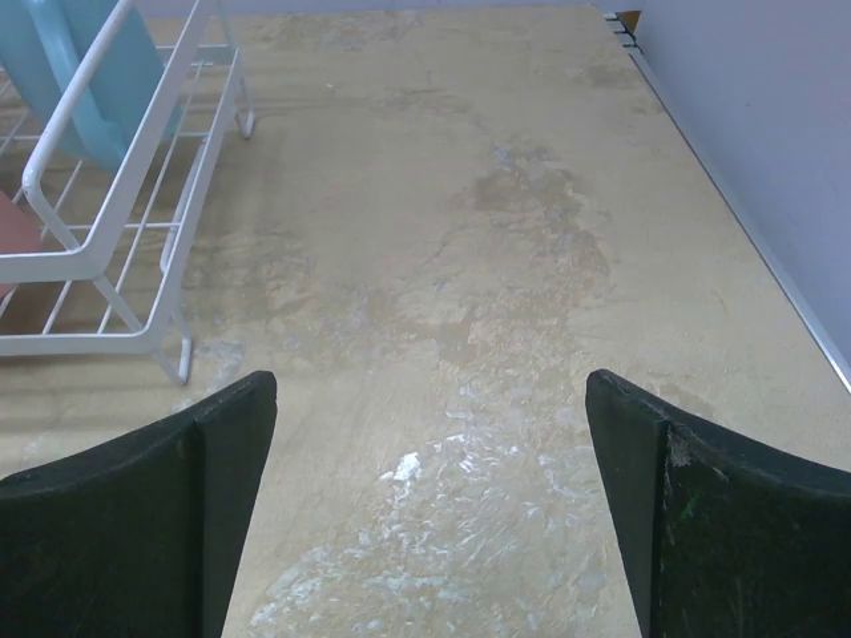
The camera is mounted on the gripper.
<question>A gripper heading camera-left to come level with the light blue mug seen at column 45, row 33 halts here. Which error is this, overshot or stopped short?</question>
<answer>Stopped short</answer>
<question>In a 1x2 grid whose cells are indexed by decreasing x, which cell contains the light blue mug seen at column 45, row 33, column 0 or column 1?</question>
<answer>Column 1</answer>
